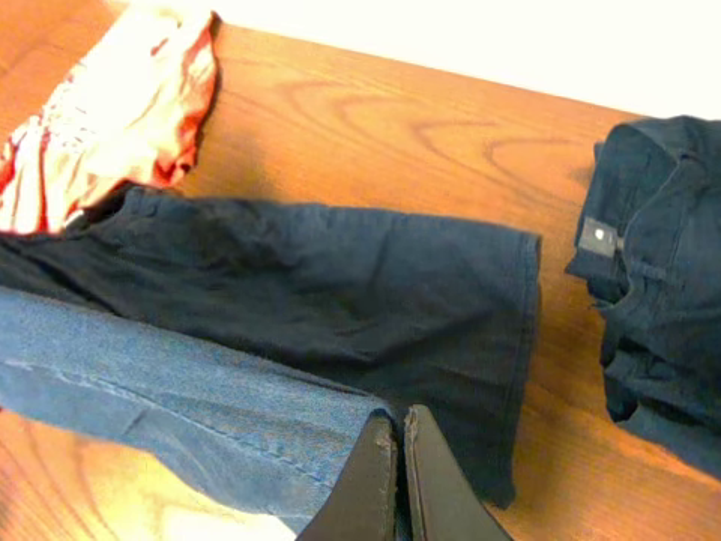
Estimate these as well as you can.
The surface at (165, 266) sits five hundred forty-nine millimetres from the camera.
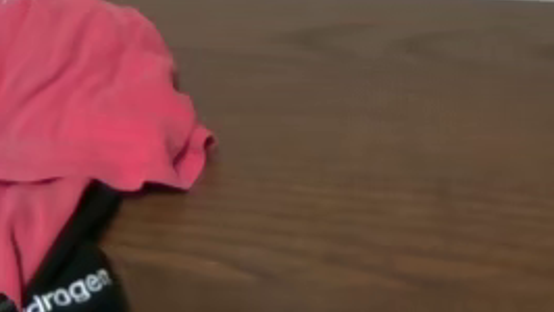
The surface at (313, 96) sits four hundred sixty-four millimetres from the camera.
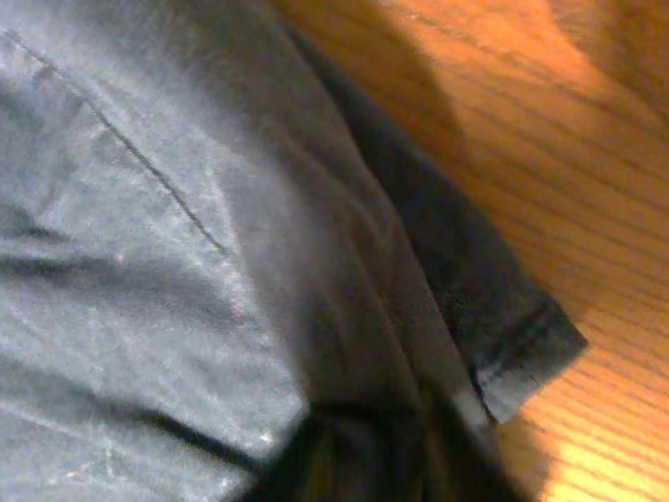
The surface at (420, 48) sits ninety-six millimetres from the camera.
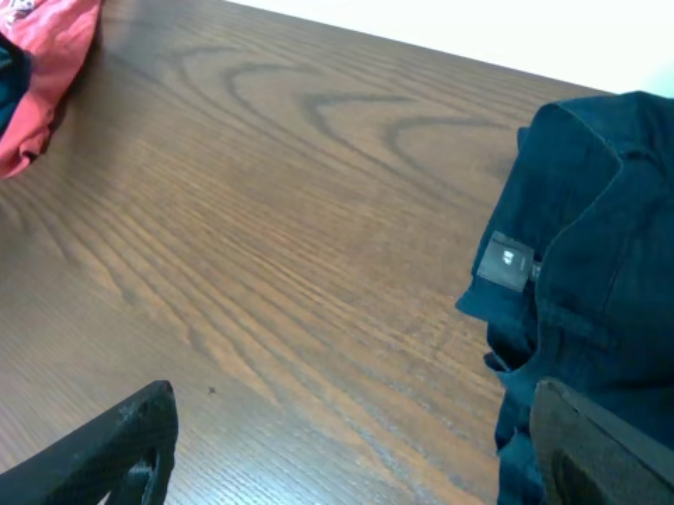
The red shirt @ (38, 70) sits five hundred twenty-seven millimetres from the camera.
